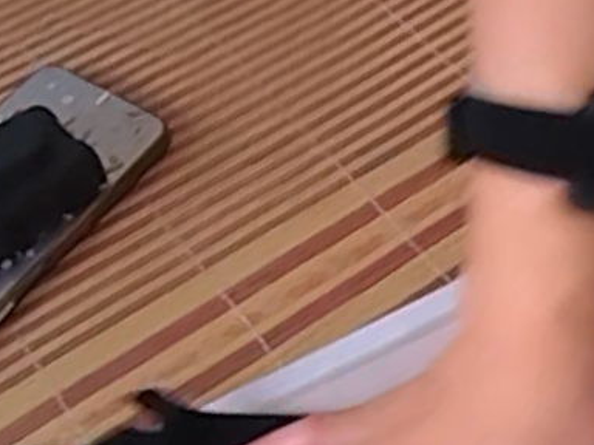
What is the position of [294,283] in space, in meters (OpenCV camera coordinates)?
(-0.001, 0.026, 0.437)

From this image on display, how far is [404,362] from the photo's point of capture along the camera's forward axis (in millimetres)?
383

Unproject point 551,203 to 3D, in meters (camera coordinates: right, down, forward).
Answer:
(0.070, -0.005, 0.278)

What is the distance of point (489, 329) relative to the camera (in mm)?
306

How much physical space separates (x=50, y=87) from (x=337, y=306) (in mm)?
183

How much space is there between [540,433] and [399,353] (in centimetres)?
10.5

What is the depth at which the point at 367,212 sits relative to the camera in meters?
0.452

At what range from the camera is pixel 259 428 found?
36.3 centimetres

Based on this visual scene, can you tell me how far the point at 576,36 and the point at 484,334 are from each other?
9.4 cm

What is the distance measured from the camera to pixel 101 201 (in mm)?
468

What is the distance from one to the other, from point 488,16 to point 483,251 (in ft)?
0.230

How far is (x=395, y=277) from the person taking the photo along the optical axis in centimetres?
43.1

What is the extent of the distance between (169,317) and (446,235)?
0.124 metres

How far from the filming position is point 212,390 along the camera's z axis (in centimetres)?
41.2

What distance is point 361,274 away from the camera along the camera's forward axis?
1.427ft

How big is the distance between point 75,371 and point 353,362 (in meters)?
0.116

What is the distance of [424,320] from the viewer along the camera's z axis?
0.392 meters

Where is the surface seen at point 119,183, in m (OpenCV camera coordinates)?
(-0.080, -0.017, 0.471)
